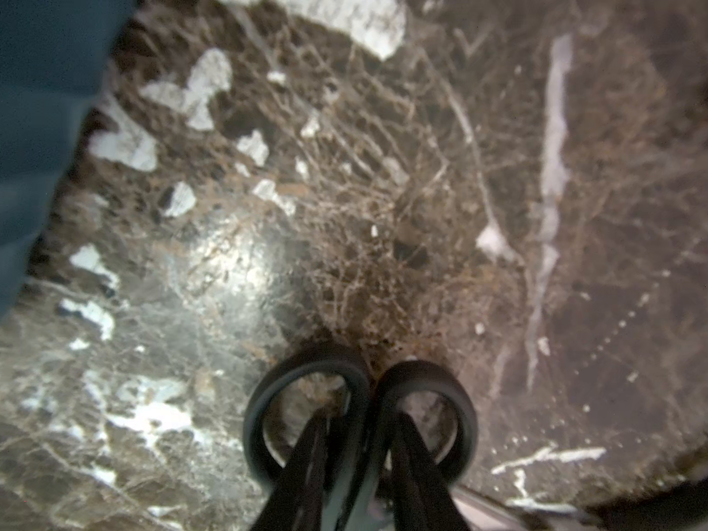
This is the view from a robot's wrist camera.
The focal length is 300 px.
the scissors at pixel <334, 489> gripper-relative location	1 centimetre left, 1 centimetre down and 1 centimetre back.
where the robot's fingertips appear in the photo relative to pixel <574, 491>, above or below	Above.
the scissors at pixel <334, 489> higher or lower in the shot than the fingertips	Lower.
